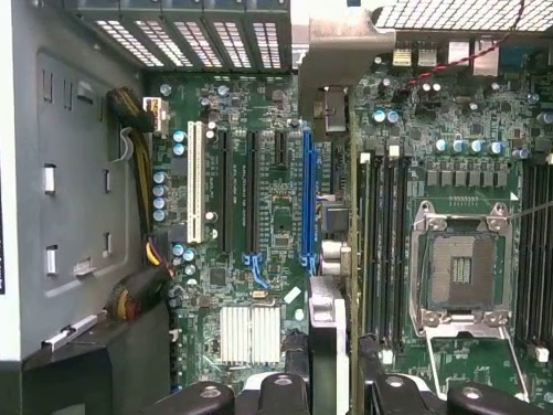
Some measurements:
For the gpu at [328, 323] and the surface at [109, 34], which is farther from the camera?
the surface at [109, 34]

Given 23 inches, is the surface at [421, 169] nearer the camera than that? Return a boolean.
true

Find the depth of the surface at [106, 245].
10.7 inches

